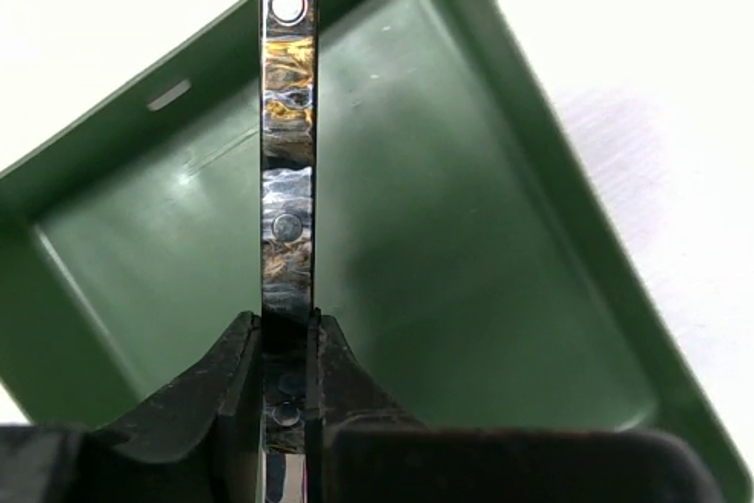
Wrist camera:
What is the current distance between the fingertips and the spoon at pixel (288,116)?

~5.5 cm.

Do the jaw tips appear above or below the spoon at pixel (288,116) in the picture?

Below.

